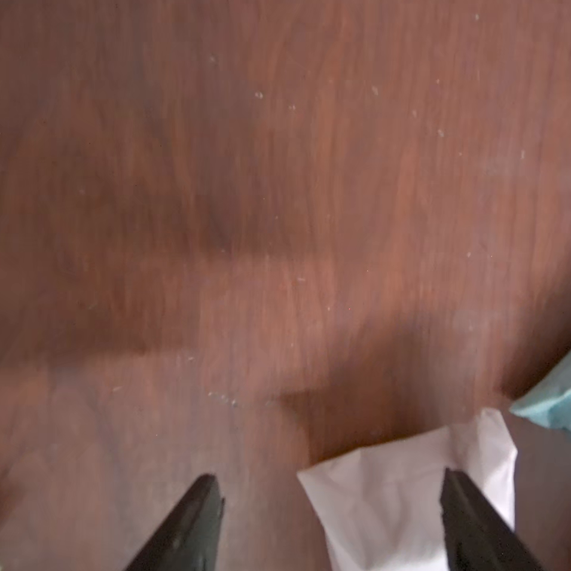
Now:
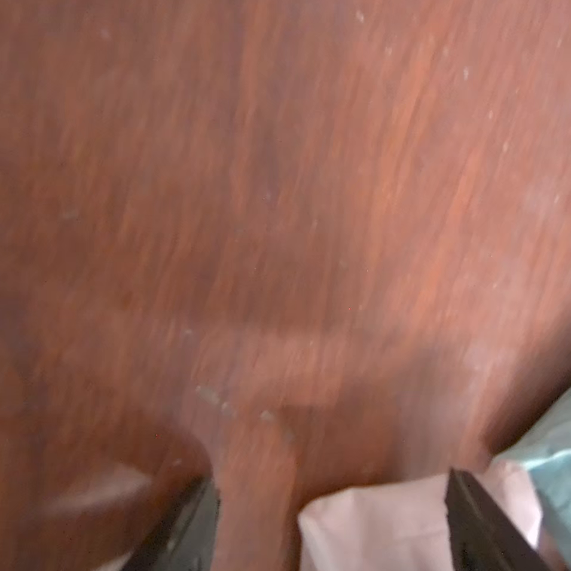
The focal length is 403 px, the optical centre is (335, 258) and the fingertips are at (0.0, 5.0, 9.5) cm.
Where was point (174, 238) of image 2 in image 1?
[163, 300]
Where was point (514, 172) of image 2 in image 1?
[459, 149]
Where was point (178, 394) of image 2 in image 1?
[196, 400]
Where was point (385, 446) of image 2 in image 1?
[388, 411]
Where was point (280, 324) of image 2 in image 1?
[261, 337]
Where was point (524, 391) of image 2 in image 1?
[540, 337]
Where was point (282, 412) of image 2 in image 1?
[282, 399]
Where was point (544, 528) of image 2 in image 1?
out of view
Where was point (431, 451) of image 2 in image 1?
[441, 407]
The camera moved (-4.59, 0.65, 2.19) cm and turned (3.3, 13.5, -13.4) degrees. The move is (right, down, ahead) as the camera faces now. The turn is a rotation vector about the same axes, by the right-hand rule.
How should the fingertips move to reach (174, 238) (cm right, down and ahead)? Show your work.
In image 1: (163, 300)
Lens distortion: small
With the camera's turn undone = (163, 300) rotated by (-3.3, -13.5, 13.4) degrees = (26, 272)
Parallax in x = 26 - 174 = -148 px
Pixels from centre = 26 - 335 = -309 px
Depth = (focal length · move right - pixels from centre · move ahead) / parallax = (403 · (-4.59) - (-309) · 2.19) / (-148) = (-1849.77 - (-676.71)) / (-148) = -1173.06 / (-148) = 7.9 cm
Right of the camera = (x - centre x) · depth / focal length = (174 - 335) · 7.9 / 403 = -3.2 cm
Down from the camera = (y - centre y) · depth / focal length = (238 - 258) · 7.9 / 403 = -0.4 cm
Offset = (right, down, depth) - fingertips = (-3.2, -0.4, 7.9) - (0.0, 5.0, 9.5) = (-3.2, -5.4, -1.6) cm
Between the fingers? no
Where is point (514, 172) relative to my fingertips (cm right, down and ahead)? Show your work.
In image 1: (459, 149)
Lens distortion: small
With the camera's turn undone = (459, 149) rotated by (-3.3, -13.5, 13.4) degrees = (378, 197)
Parallax in x = 378 - 514 = -136 px
Pixels from centre = 378 - 335 = 43 px
Depth = (focal length · move right - pixels from centre · move ahead) / parallax = (403 · (-4.59) - 43 · 2.19) / (-136) = (-1849.77 - 94.17) / (-136) = -1943.94 / (-136) = 14.3 cm
Right of the camera ≈ 6.4 cm
Down from the camera ≈ -2.9 cm
Offset = (right, down, depth) - fingertips = (6.4, -2.9, 14.3) - (0.0, 5.0, 9.5) = (6.4, -7.9, 4.8) cm
Between the fingers? no
